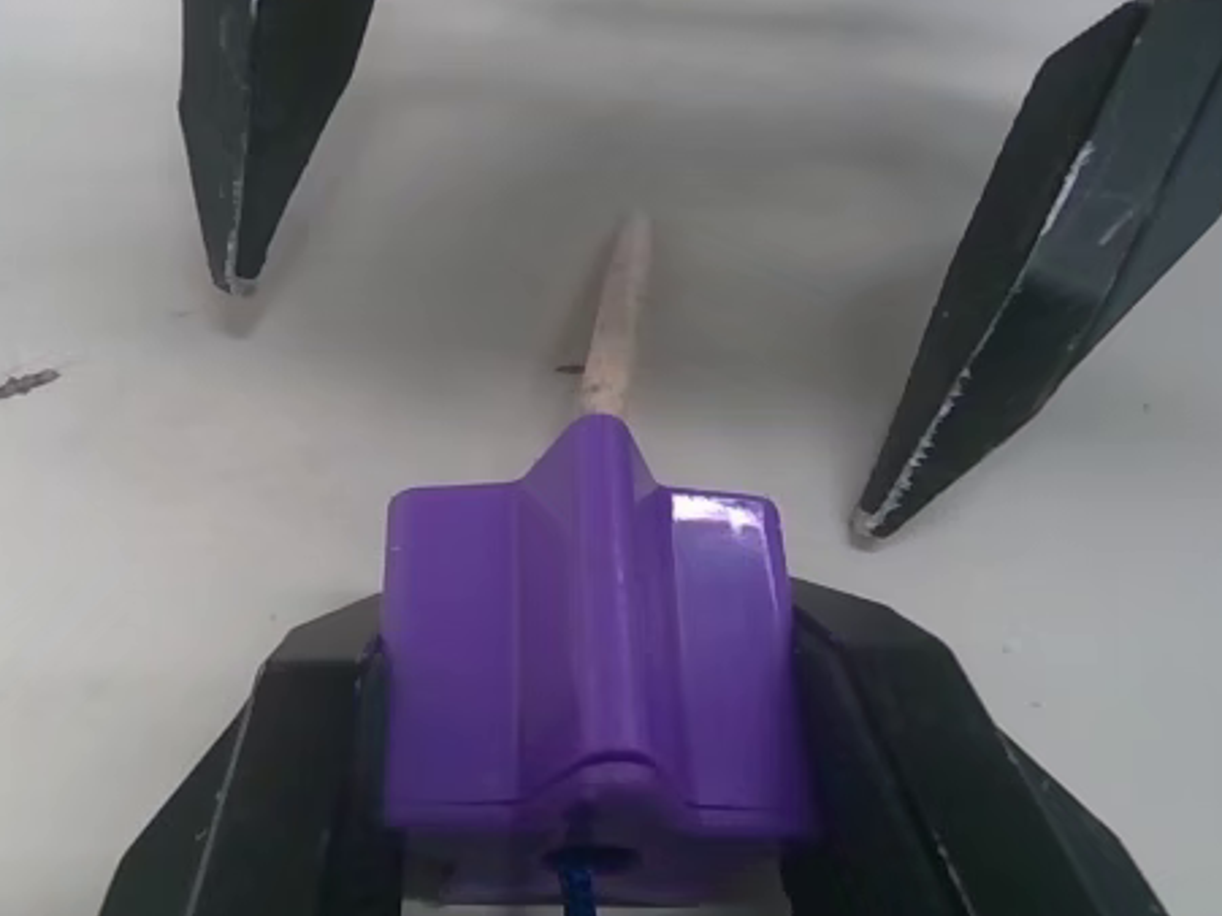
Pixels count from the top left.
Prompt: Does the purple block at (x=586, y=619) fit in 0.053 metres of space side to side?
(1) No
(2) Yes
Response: 2

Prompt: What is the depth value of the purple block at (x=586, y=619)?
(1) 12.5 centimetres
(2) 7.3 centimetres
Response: 2

